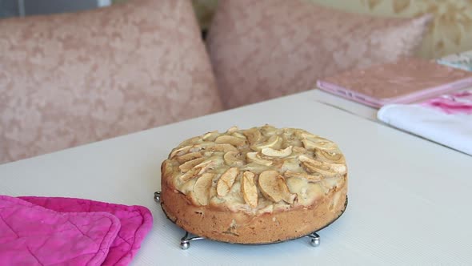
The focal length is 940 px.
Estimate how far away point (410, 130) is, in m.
1.522
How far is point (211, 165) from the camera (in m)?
1.237
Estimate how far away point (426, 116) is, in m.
1.534
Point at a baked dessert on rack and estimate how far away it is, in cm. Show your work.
Position in the image: (254, 184)
Edges: (162, 187), (346, 181)
Size in pixels = sqrt((346 - 162)^2 + (187 - 181)^2) = 184 px
Physical size: about 23.5 cm
Depth = focal length * physical size / size in pixels = 940 * 23.5 / 184 = 120.1 cm
